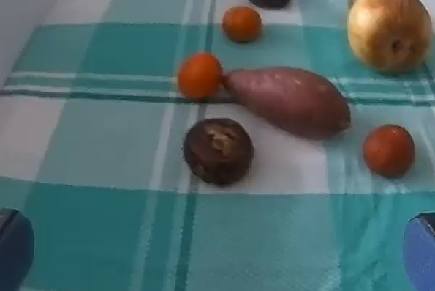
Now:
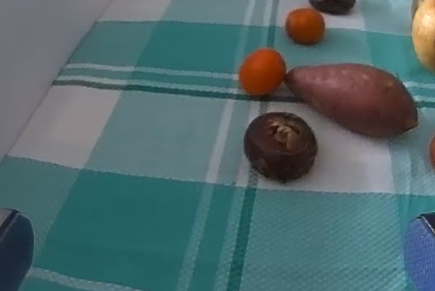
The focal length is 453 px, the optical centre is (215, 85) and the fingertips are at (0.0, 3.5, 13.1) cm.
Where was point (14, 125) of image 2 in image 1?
out of view
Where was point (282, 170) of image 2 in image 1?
[220, 175]
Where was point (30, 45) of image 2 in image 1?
out of view
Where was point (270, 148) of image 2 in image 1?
[207, 155]
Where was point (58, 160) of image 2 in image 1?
[10, 173]
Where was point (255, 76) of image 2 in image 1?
[193, 81]
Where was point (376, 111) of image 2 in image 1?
[309, 115]
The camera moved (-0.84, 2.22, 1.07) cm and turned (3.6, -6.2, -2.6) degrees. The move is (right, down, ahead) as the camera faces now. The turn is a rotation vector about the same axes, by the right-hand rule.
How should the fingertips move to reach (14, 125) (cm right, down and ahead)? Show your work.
Same point in image 1: out of view, so can't triangulate
Depth ≈ 28.1 cm
Right of the camera ≈ -13.4 cm
Down from the camera ≈ 2.7 cm
From the fingertips = (right, down, depth) - fingertips = (-13.4, 2.7, 28.1) - (0.0, 3.5, 13.1) = (-13.4, -0.8, 15.0) cm
Is that point where the fingertips would close? no
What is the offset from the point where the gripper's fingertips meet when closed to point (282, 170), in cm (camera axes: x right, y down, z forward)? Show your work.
Same point in image 1: (220, 175)
Lens distortion: small
Without the rotation = (220, 175) rotated by (-3.6, 6.2, 2.6) degrees = (265, 207)
Disparity in y = 207 - 170 = 37 px
Pixels from centre = 207 - 85 = 122 px
Depth = (focal length × move down - pixels from centre × move ahead) / disparity = (453 × 2.22 - 122 × 1.07) / 37 = (1005.66 - 130.54) / 37 = 875.12 / 37 = 23.7 cm
Right of the camera = (x - centre x) × depth / focal length = (282 - 215) × 23.7 / 453 = 3.5 cm
Down from the camera = (y - centre y) × depth / focal length = (170 - 85) × 23.7 / 453 = 4.4 cm
From the fingertips = (right, down, depth) - fingertips = (3.5, 4.4, 23.7) - (0.0, 3.5, 13.1) = (3.5, 0.9, 10.6) cm
Is that point where the fingertips would close? no
